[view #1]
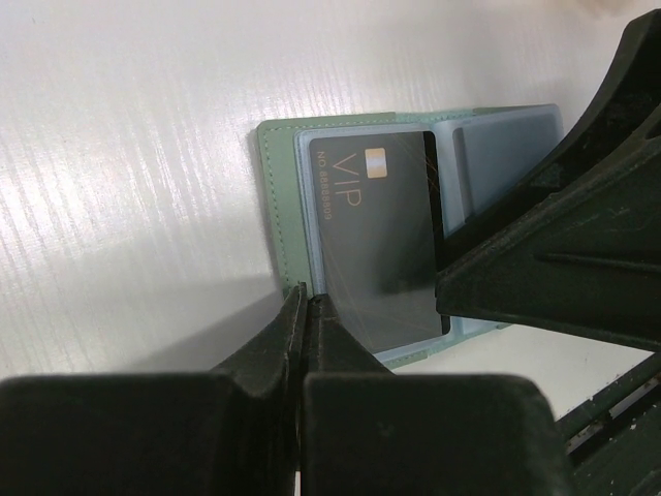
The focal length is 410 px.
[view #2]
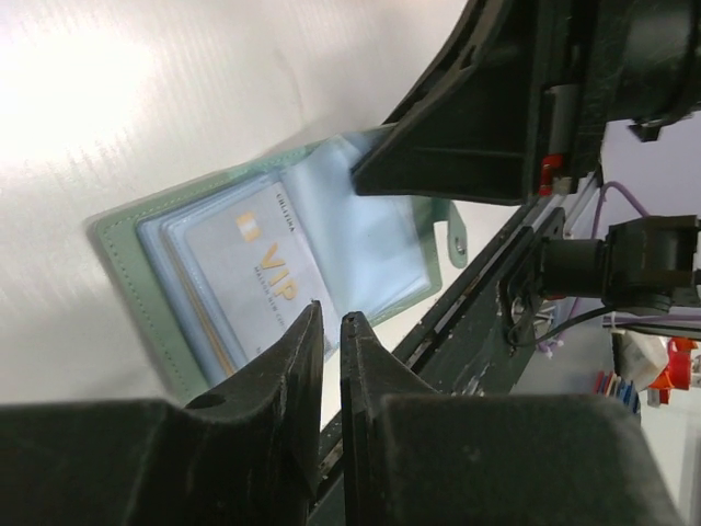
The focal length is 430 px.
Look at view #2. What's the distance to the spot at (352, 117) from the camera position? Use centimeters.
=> 24.4
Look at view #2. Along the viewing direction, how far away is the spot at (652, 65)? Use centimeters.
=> 14.7
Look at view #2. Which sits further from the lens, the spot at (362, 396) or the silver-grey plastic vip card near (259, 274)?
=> silver-grey plastic vip card near (259, 274)
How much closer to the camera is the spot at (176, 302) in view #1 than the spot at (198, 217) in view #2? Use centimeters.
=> 2.7
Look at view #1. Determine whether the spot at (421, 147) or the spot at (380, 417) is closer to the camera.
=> spot at (380, 417)
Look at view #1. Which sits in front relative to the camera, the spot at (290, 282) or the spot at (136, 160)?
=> spot at (136, 160)
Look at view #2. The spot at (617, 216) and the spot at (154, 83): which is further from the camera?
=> spot at (617, 216)
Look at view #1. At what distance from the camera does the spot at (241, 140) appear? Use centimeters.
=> 14.3
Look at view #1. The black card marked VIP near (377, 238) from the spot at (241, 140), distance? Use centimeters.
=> 6.3
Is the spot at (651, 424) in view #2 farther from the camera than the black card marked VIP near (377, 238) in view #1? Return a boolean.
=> True
